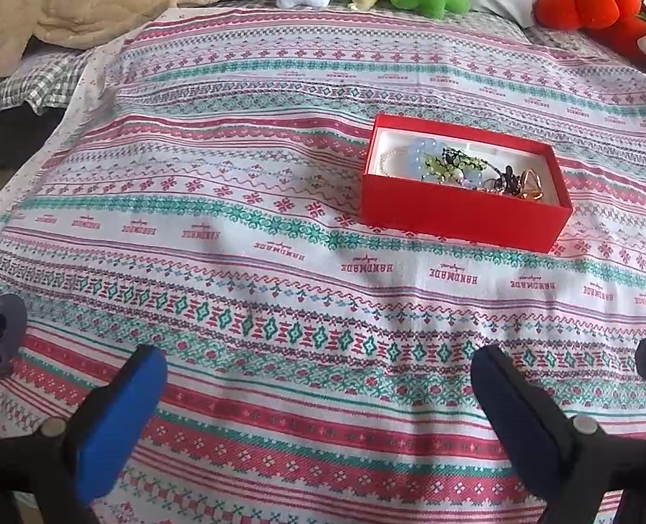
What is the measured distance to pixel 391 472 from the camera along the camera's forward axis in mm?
187

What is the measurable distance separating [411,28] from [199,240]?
0.468 metres

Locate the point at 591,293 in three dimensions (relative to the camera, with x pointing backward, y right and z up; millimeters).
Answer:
(-254, 235, -30)

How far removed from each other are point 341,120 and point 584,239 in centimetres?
28.6

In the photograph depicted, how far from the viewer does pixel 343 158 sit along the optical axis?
36.5cm

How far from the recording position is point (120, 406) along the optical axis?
0.254 feet

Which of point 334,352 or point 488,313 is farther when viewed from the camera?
point 488,313

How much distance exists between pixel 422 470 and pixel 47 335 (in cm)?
31.5

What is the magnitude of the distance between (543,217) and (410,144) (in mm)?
137

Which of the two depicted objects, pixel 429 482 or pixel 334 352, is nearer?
pixel 429 482

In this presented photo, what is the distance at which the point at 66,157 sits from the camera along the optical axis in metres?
0.399

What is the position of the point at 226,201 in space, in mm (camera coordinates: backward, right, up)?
(-307, -84, 52)

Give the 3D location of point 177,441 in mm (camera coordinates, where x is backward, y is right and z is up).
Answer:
(-199, -91, -115)

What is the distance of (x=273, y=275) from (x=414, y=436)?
15.2 cm

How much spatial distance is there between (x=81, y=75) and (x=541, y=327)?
2.841ft

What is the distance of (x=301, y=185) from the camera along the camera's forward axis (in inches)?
12.88

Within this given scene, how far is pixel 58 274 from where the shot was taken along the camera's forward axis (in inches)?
11.22

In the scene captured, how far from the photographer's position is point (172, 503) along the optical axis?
17.7cm

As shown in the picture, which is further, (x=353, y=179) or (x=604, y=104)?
(x=604, y=104)

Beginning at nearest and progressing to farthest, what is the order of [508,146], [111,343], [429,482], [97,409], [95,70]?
[97,409] < [429,482] < [111,343] < [508,146] < [95,70]

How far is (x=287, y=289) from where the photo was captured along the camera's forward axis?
0.873ft

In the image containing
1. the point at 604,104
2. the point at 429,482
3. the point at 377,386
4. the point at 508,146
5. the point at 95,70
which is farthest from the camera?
the point at 95,70

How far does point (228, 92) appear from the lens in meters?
0.422
